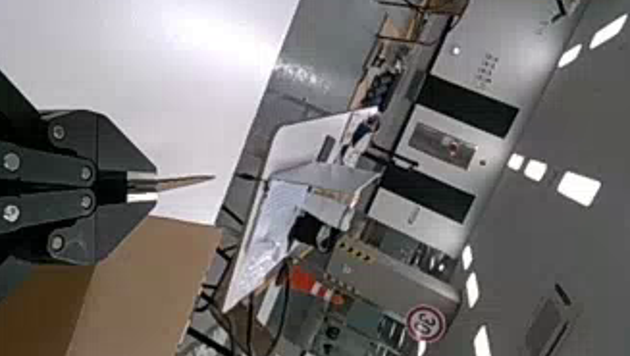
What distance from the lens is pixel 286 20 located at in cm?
58.1

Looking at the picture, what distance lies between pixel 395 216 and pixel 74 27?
406.48 inches

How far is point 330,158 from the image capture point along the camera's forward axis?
5.476ft

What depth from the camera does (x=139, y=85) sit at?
1.320 ft

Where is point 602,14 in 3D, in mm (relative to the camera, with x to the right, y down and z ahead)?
(5232, -2990, 7477)

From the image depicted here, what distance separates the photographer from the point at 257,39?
539mm

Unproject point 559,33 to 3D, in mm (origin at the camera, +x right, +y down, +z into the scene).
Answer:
(5272, -3118, 8865)

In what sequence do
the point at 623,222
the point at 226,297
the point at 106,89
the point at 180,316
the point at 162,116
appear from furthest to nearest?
the point at 623,222 → the point at 226,297 → the point at 162,116 → the point at 106,89 → the point at 180,316

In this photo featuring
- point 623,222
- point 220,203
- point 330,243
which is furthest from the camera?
point 623,222

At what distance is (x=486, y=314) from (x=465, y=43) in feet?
20.340

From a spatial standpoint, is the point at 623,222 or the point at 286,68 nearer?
the point at 286,68

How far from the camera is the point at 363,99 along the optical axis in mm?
4792

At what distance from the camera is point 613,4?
7.000 metres

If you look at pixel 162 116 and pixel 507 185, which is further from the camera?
pixel 507 185

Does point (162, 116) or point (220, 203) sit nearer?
point (162, 116)

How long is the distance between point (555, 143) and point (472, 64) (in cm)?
345.7

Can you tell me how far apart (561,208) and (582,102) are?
214.3 centimetres

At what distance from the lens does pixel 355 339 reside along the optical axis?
999.2 cm

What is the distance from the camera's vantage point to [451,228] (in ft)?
32.936

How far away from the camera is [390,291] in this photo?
26.764 ft

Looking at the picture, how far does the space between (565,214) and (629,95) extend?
1.522 metres

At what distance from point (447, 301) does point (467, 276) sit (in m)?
0.888

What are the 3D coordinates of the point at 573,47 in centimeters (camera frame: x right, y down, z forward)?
(539.9, -274.4, 859.0)
